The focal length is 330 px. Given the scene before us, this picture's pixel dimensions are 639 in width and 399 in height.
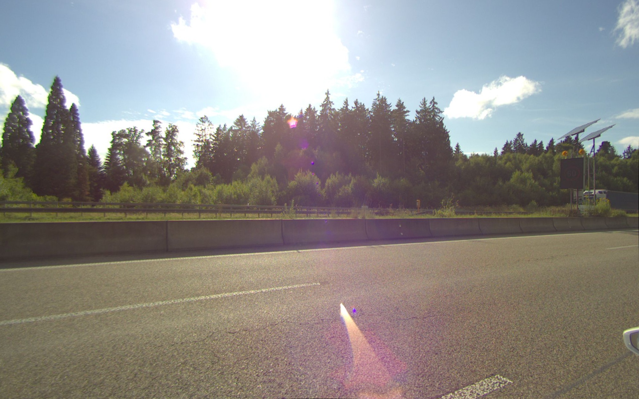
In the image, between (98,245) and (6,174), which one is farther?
(6,174)

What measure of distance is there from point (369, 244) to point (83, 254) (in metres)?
8.00

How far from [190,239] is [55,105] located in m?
91.4

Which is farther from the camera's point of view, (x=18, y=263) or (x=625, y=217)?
(x=625, y=217)

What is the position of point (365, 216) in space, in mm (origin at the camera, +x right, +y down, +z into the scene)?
(1708, 553, 12861)

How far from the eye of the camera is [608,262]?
8592 millimetres

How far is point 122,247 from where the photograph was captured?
8522 millimetres

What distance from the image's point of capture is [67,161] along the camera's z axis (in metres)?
77.1

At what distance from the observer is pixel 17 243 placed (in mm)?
7631

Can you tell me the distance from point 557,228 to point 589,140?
9.57 metres

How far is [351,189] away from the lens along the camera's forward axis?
5420cm

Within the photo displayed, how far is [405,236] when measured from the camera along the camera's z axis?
1358cm

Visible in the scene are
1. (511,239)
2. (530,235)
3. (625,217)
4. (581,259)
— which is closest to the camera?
(581,259)

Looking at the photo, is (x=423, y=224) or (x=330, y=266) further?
(x=423, y=224)

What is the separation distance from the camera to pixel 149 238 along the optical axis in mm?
8937

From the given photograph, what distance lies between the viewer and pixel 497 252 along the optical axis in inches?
386

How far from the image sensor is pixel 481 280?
6.43m

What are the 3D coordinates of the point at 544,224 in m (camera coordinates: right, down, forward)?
(13.18, 1.28, 19.39)

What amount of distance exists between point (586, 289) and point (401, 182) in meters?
55.0

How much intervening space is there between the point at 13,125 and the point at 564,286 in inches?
4281

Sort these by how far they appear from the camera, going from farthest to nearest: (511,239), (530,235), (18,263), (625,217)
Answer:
(625,217)
(530,235)
(511,239)
(18,263)

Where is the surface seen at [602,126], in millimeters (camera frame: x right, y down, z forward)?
(20058, -5144, 23387)

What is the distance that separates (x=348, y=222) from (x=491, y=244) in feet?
16.6
